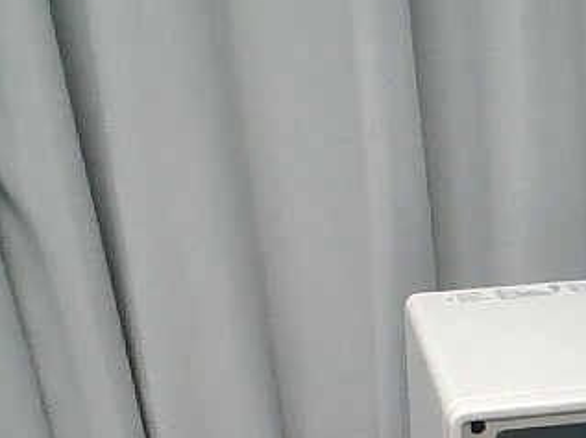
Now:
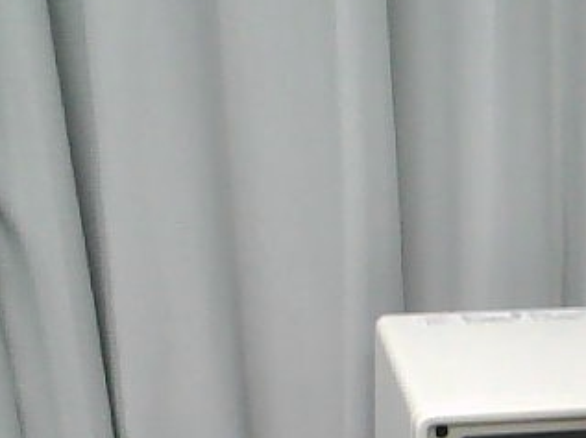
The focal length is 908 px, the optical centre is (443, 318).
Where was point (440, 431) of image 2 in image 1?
[476, 426]
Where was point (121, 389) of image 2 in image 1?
[145, 373]
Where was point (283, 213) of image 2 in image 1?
[304, 183]
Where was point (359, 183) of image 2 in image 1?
[383, 149]
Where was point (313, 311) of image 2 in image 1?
[340, 285]
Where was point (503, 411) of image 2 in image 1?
[544, 399]
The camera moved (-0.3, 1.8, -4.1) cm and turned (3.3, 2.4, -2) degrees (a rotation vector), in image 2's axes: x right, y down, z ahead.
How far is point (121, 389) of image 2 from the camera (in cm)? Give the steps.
Match in image 1: (145, 373)
Lens distortion: small
Without the rotation = (145, 373) rotated by (-3.3, -2.4, 2) degrees = (98, 416)
Parallax in y = 416 − 389 = 27 px
Pixels from centre = 416 − 318 = 98 px
Depth = (focal length × move down − pixels from centre × move ahead) ÷ parallax = (908 × 1.8 − 98 × (-4.1)) ÷ 27 = (1634.4 − (-401.8)) ÷ 27 = 2036.2 ÷ 27 = 75.4 cm
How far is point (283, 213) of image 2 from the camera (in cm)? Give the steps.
Match in image 1: (304, 183)
Lens distortion: small
Without the rotation = (304, 183) rotated by (-3.3, -2.4, 2) degrees = (270, 230)
Parallax in y = 230 − 213 = 17 px
Pixels from centre = 230 − 318 = -88 px
Depth = (focal length × move down − pixels from centre × move ahead) ÷ parallax = (908 × 1.8 − (-88) × (-4.1)) ÷ 17 = (1634.4 − 360.8) ÷ 17 = 1273.6 ÷ 17 = 74.9 cm
